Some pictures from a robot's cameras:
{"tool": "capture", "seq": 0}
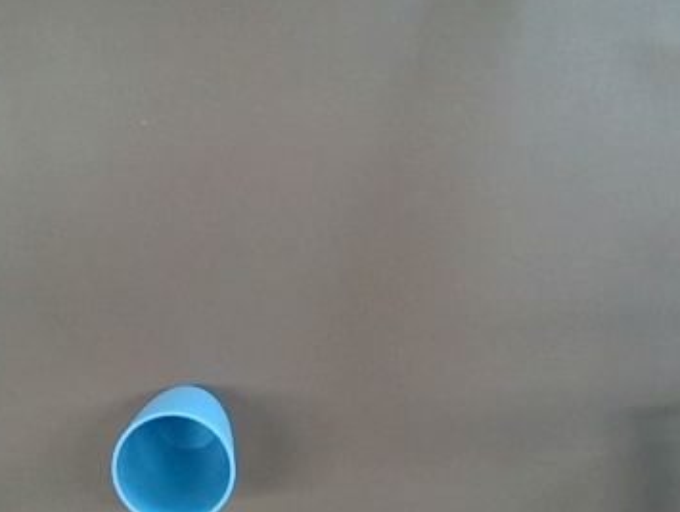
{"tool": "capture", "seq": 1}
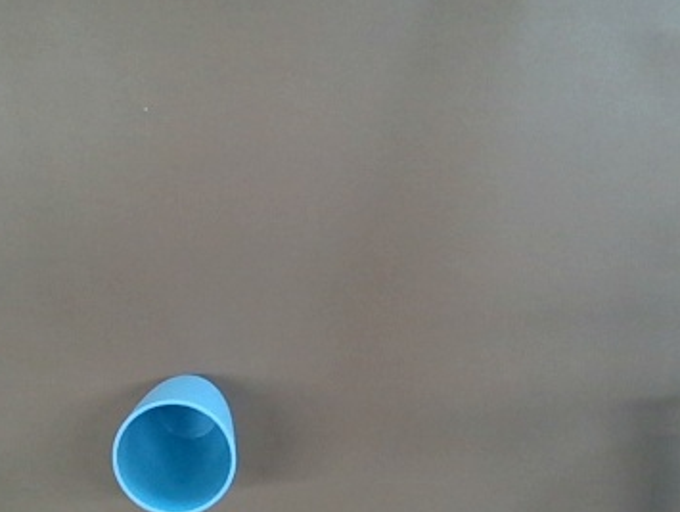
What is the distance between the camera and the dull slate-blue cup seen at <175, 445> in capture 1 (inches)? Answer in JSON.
{"result_in": 21.0}
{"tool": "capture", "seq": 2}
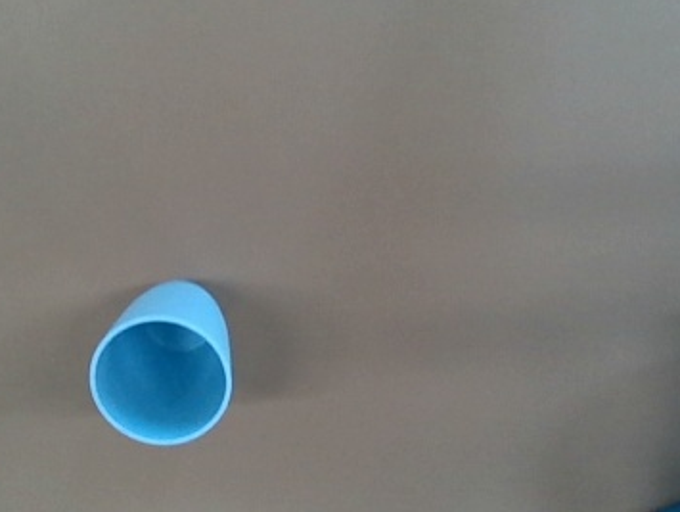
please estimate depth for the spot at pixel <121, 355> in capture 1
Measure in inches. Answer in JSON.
{"result_in": 21.3}
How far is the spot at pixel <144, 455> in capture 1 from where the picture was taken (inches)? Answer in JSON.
{"result_in": 19.5}
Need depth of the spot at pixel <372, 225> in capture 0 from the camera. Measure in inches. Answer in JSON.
{"result_in": 21.7}
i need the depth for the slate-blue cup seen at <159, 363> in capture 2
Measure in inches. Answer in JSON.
{"result_in": 18.8}
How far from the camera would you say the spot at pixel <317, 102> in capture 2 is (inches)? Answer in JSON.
{"result_in": 18.2}
